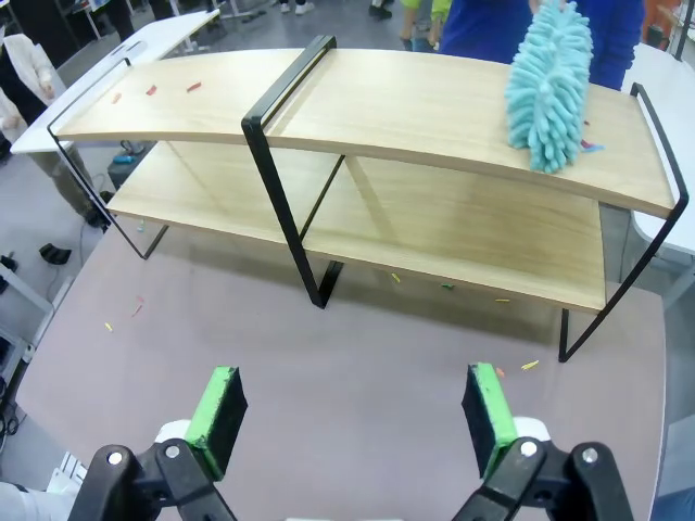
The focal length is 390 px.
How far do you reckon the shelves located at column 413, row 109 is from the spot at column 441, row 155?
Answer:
7.2 cm
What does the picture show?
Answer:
A robot's gripper faces a two-tier wooden shelf with a black metal frame on a table, with a fluffy light blue duster on top and small colourful scraps scattered around.
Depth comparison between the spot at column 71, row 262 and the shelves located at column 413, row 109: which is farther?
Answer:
The spot at column 71, row 262
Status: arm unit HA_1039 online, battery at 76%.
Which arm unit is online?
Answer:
HA_1039
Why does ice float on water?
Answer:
Ice floats because it is less dense than liquid water.
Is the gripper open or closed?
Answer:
Open
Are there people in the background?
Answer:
Yes, parts of several people can be seen in the background.
